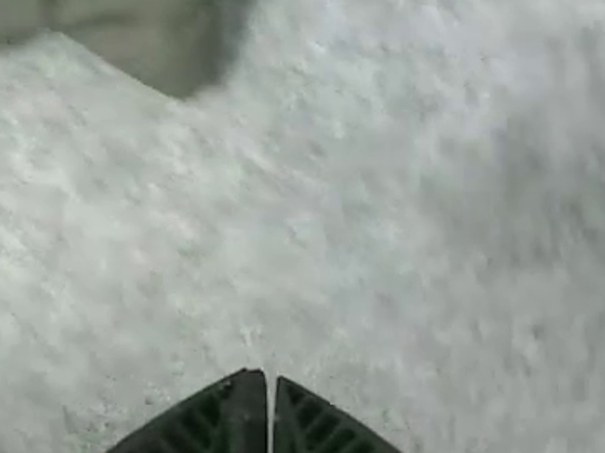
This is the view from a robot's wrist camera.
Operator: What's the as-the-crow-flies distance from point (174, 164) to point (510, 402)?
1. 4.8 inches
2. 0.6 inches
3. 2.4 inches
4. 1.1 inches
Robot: 1
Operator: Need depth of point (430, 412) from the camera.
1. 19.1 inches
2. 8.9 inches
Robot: 2
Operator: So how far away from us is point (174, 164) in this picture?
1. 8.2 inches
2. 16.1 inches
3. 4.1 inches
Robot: 1
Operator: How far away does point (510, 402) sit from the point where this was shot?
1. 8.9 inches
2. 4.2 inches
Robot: 1
